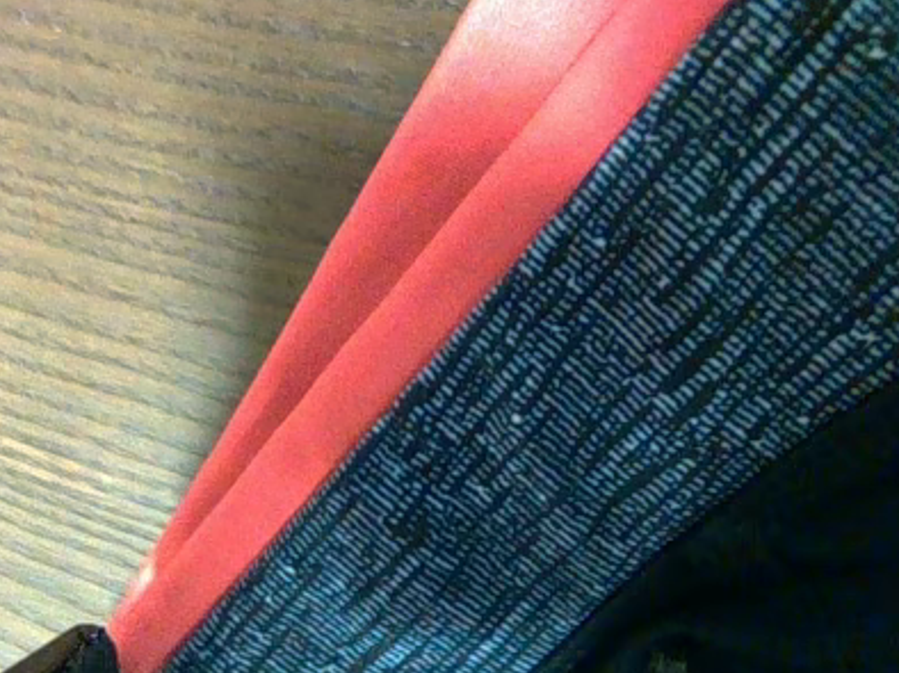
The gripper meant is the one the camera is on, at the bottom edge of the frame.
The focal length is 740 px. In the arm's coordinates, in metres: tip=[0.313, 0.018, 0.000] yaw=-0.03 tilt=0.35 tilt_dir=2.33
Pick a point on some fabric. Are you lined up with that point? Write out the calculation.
Fabric: pixel (831, 188)
Spot straight below the gripper: (359, 660)
Error right in the image ~ 0.048 m
Error up in the image ~ 0.059 m
Image right, in the arm's axes = (cos(yaw), sin(yaw)) = (cos(-0.03), sin(-0.03)) = (1.000, -0.030)
Image up, in the arm's axes = (-sin(yaw), cos(yaw)) = (0.030, 1.000)
Move = error right * image right + error up * image up = 0.048 * (1.000, -0.030) + 0.059 * (0.030, 1.000) = (0.050, 0.058) m
Target = tip + move = (0.313, 0.018) + (0.050, 0.058) = (0.363, 0.076) m
Length of the move = sqrt(0.050**2 + 0.058**2) = 0.077 m
Lined up (within 0.02 m)? 0.077 >= 0.02, so no
